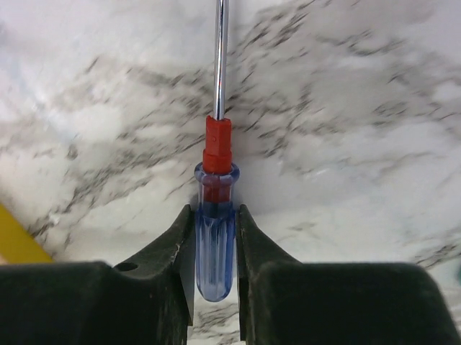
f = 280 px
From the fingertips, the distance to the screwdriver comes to 3.1 cm.
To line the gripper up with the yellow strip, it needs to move 11.0 cm to the left.
